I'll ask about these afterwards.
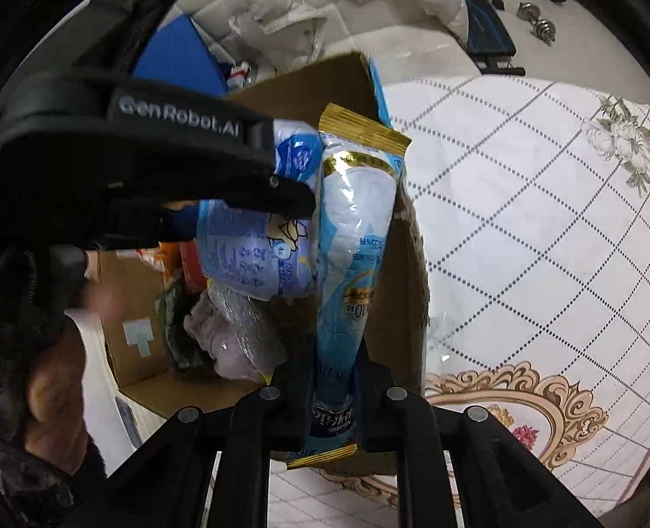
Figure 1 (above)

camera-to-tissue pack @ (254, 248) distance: 10.8cm
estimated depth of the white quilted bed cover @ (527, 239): 17.6cm
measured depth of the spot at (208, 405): 20.0cm
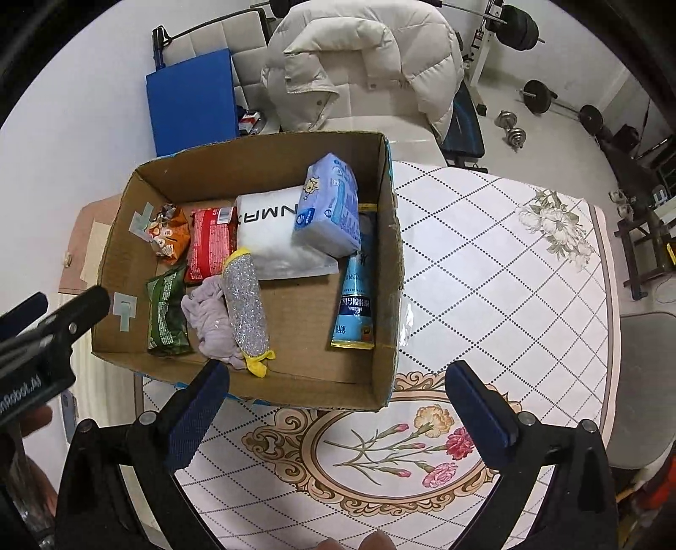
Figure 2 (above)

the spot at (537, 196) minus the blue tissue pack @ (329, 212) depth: 8.4cm
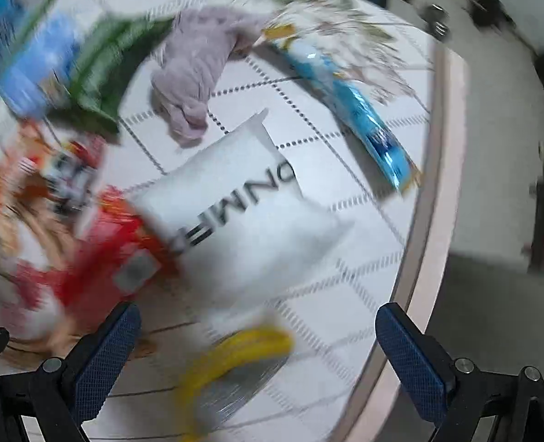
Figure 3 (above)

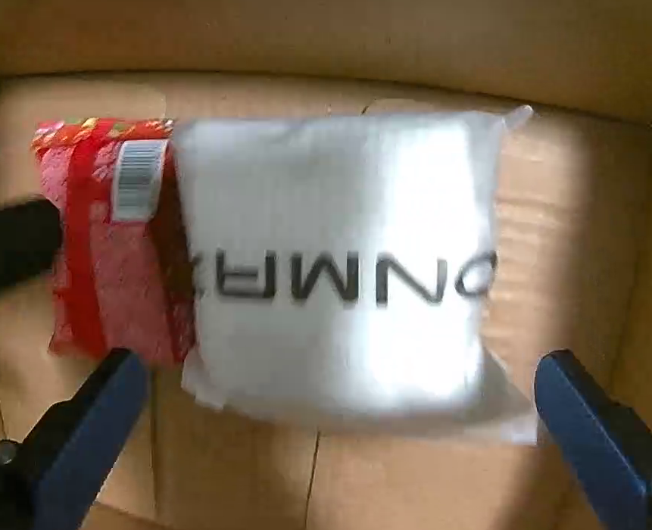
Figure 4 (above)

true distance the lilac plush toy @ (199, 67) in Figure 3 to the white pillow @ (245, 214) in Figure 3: 13.0cm
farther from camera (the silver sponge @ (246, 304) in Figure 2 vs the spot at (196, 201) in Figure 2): The spot at (196, 201) in Figure 2
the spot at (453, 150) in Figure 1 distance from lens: 19.6cm
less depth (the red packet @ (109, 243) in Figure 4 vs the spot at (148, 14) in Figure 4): The spot at (148, 14) in Figure 4
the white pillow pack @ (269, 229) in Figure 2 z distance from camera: 25.0cm
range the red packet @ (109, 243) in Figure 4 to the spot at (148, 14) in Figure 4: 7.9cm
